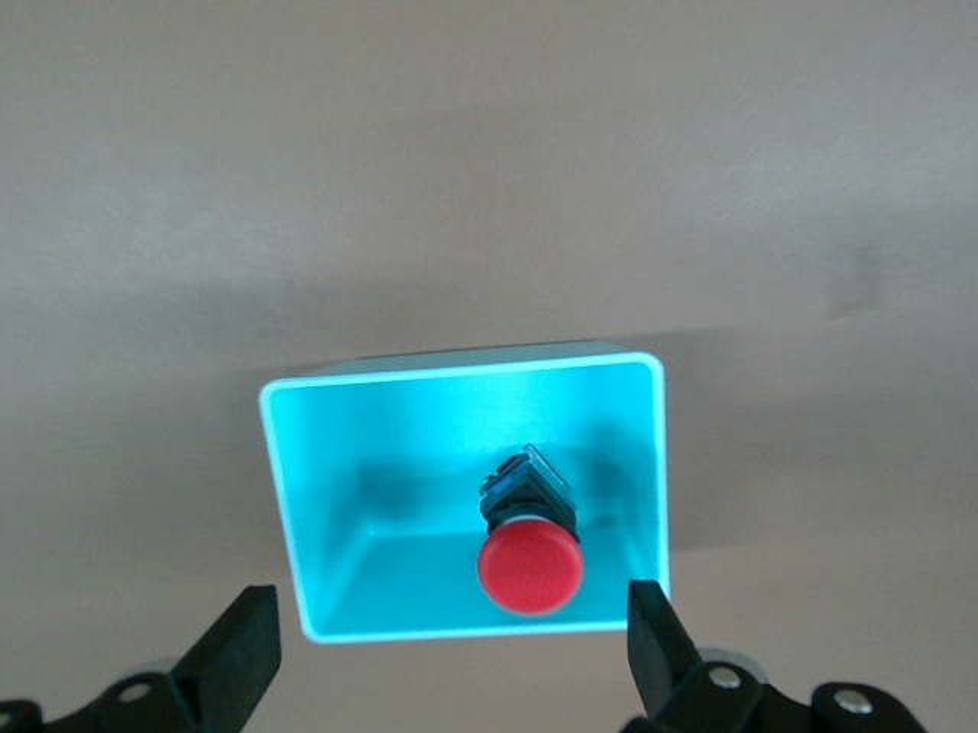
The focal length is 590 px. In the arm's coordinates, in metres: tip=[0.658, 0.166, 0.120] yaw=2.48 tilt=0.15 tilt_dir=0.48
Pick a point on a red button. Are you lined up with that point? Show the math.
Red button: pixel (531, 567)
Where the gripper would land: (488, 444)
Offset right in the image ≈ 0.020 m
Offset up in the image ≈ -0.020 m
Image right, in the arm's axes = (cos(yaw), sin(yaw)) = (cos(2.48), sin(2.48)) = (-0.789, 0.614)
Image up, in the arm's axes = (-sin(yaw), cos(yaw)) = (-0.614, -0.789)
Move = offset right * image right + offset up * image up = 0.020 * (-0.789, 0.614) + (-0.020) * (-0.614, -0.789) = (-0.004, 0.028) m
Target = tip + move = (0.658, 0.166) + (-0.004, 0.028) = (0.654, 0.194) m
Length of the move = sqrt((-0.004)^2 + 0.028^2) = 0.028 m
Lined up (within 0.02 m)? 0.028 >= 0.02, so no
